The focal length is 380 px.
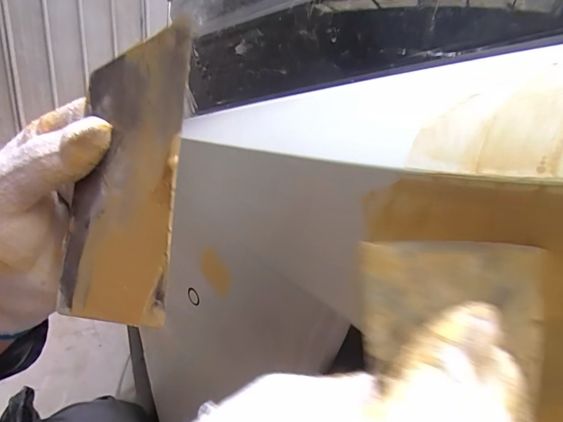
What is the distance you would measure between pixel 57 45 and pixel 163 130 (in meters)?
2.807

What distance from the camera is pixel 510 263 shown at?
139 mm

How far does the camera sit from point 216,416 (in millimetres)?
141

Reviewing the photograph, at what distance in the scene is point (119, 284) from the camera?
170 millimetres

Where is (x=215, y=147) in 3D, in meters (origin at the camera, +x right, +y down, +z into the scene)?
(-0.051, -0.049, 0.296)

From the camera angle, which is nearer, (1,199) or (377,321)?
(377,321)

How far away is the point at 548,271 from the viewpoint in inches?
5.47

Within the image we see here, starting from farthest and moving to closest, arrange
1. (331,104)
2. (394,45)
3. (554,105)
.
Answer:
(331,104) → (394,45) → (554,105)

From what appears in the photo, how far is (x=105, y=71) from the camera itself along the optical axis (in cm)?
20.6

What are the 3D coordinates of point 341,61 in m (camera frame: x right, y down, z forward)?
(0.040, -0.099, 0.253)

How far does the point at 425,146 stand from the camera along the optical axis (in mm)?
168

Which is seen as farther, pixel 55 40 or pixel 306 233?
pixel 55 40

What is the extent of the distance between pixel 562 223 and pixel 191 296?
0.307m

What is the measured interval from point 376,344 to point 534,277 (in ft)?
0.215

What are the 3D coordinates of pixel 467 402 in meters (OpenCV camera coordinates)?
(0.055, 0.057, 0.114)

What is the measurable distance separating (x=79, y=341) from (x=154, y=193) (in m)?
1.138

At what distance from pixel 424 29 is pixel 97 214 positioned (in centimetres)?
19.7

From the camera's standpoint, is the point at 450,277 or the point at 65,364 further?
the point at 65,364

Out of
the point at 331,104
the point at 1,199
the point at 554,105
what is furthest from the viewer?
the point at 331,104

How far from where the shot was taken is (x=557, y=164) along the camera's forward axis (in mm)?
138

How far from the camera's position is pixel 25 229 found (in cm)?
19.4

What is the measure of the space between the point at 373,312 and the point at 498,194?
0.067 m

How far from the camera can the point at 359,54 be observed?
0.242 m
